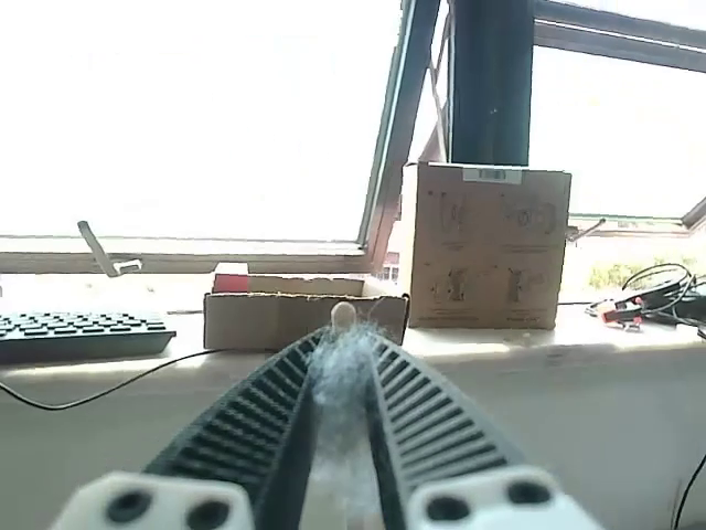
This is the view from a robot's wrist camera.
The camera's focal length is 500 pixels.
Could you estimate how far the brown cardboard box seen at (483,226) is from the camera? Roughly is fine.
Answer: About 22 inches from the camera.
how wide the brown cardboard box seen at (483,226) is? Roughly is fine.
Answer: It measures about 7 inches.
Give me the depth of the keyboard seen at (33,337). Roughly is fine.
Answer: Approximately 15 inches.
